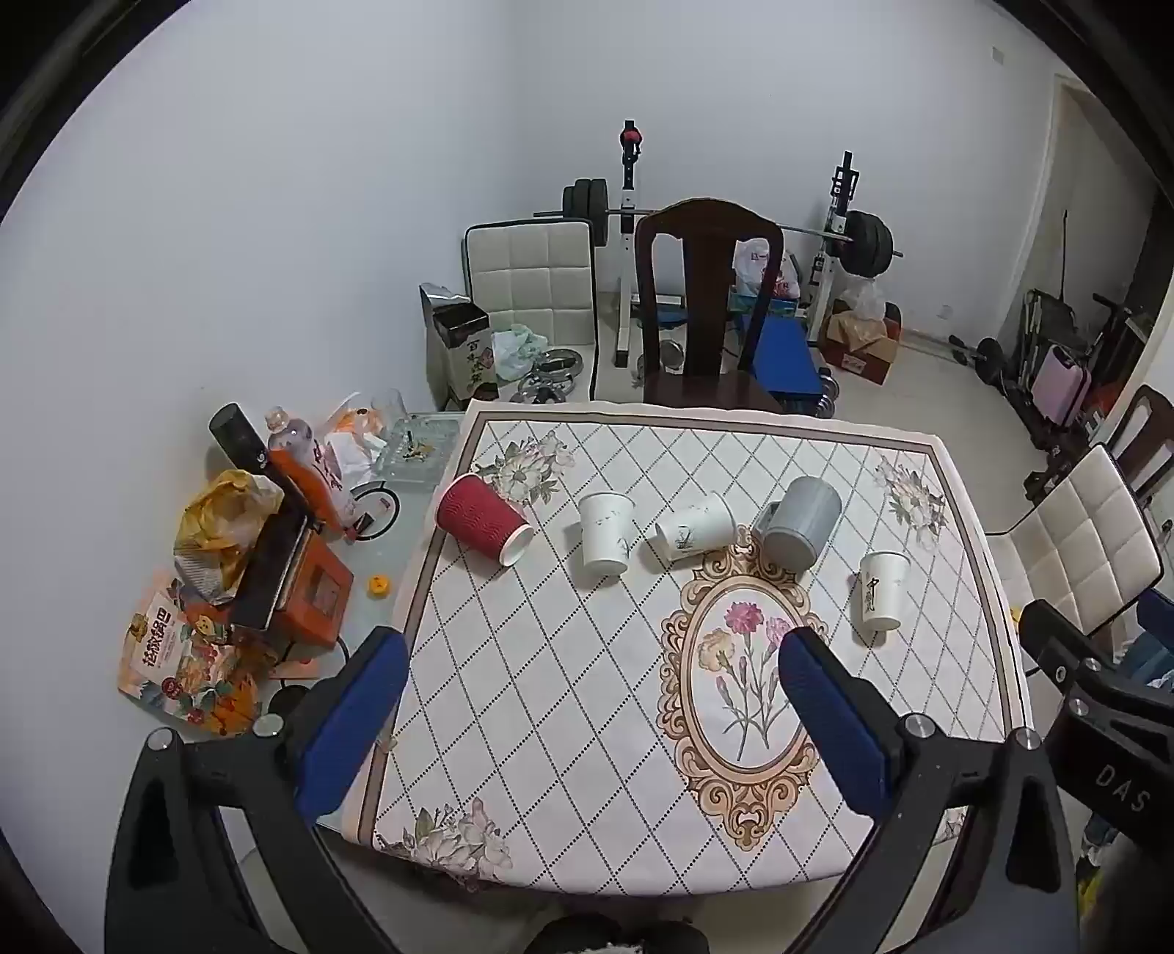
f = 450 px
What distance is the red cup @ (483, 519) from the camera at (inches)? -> 22
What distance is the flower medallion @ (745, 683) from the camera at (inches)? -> 19
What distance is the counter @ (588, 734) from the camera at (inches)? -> 18
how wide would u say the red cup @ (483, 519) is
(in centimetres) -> 8
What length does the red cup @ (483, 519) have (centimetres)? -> 13
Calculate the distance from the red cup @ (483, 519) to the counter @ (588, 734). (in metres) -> 0.29
